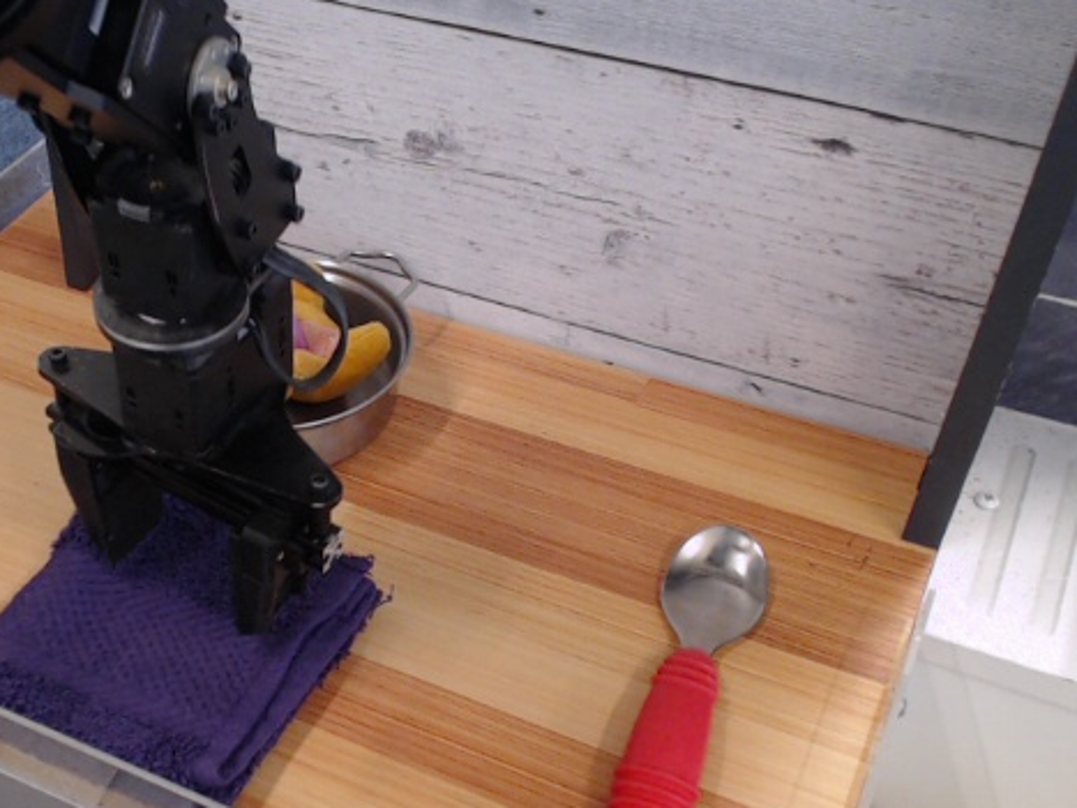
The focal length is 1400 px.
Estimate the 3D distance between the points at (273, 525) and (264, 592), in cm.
2.3
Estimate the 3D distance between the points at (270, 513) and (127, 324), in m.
0.068
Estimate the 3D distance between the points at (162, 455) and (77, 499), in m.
0.053
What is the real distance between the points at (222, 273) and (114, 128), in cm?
6.1
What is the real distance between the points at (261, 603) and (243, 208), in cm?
12.0
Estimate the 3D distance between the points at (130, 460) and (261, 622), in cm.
6.1
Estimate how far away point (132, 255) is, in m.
0.340
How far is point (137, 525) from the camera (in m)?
0.446
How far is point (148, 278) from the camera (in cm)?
34.3
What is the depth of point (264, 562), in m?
0.388
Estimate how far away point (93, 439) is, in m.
0.412
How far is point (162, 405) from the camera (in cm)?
37.3
